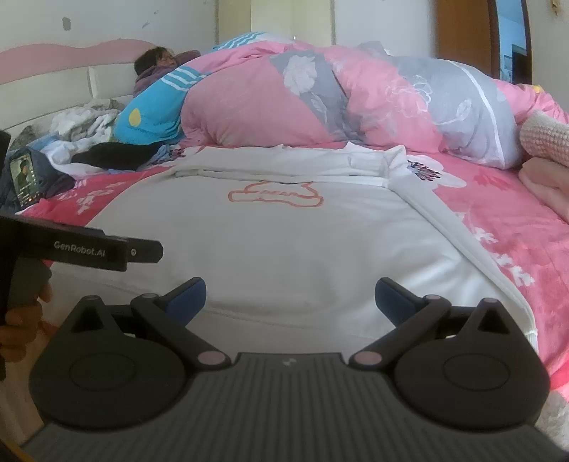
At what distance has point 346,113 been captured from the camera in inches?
24.63

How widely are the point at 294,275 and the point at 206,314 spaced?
0.252 feet

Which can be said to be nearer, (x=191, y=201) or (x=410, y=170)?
(x=191, y=201)

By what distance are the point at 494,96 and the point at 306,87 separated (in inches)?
18.58

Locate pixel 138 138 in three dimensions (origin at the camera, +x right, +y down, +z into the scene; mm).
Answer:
(-460, -247, 686)

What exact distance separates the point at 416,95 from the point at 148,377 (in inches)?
25.26

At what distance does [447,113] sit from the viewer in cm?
49.6

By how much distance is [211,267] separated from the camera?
0.220 meters

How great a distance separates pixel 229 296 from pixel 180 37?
6.899 ft

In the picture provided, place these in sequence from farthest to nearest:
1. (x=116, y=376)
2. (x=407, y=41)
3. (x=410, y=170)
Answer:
(x=407, y=41)
(x=410, y=170)
(x=116, y=376)

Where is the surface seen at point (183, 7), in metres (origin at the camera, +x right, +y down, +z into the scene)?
(-0.825, -1.637, 1.432)

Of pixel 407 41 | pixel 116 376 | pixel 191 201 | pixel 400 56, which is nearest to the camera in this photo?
pixel 116 376

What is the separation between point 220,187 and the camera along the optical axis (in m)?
0.406

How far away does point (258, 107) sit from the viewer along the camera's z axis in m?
0.603

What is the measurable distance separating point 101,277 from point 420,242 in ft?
1.043

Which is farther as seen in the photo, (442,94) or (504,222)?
(442,94)

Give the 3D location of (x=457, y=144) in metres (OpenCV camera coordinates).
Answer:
(0.411, -0.187, 0.541)

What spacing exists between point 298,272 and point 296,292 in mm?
26

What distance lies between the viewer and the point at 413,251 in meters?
0.233

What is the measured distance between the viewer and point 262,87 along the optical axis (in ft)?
1.981

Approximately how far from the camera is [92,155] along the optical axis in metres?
0.514

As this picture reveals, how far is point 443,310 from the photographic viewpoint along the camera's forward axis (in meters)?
0.074

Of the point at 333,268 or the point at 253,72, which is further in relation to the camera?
the point at 253,72
